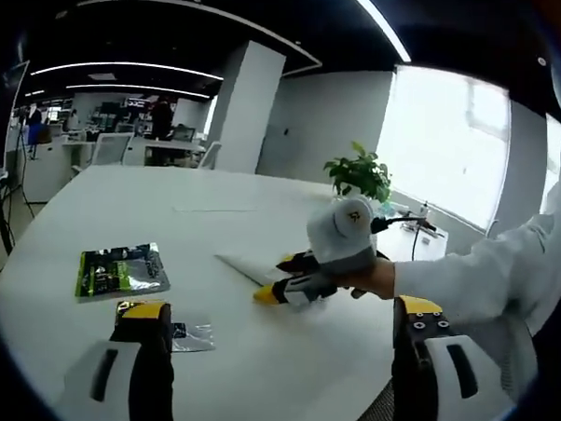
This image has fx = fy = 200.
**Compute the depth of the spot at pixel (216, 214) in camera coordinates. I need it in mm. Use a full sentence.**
In this image, the depth of the spot at pixel (216, 214) is roughly 536 mm.

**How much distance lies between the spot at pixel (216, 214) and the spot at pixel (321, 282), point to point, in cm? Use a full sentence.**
Taking depth into account, the spot at pixel (216, 214) and the spot at pixel (321, 282) are 39.9 cm apart.

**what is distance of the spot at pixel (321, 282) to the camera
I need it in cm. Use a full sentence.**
The spot at pixel (321, 282) is at a depth of 21.6 cm.

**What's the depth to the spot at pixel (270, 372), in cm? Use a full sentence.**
The spot at pixel (270, 372) appears at a camera distance of 16.6 cm.

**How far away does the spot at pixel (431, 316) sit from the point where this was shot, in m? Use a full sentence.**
The spot at pixel (431, 316) has a depth from the camera of 0.068 m.

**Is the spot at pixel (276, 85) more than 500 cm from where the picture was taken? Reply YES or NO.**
NO

